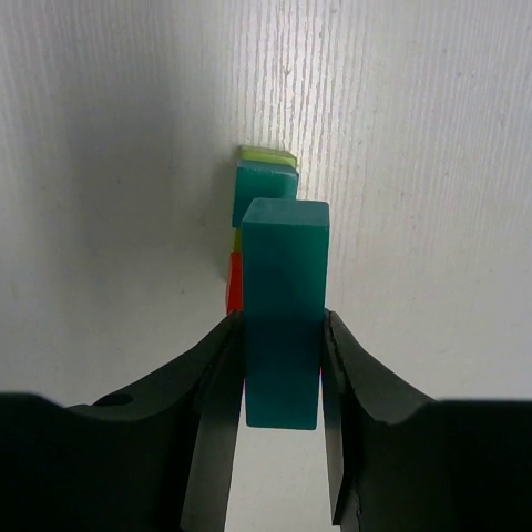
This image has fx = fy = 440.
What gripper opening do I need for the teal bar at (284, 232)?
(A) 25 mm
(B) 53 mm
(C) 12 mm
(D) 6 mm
A
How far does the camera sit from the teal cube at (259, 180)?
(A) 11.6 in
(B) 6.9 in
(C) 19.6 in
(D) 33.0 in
B
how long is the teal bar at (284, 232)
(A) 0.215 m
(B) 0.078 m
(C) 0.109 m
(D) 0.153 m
B
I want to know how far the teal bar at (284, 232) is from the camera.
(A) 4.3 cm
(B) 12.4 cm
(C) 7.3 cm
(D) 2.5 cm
B
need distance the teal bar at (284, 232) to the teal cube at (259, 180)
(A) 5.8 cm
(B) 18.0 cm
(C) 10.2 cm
A
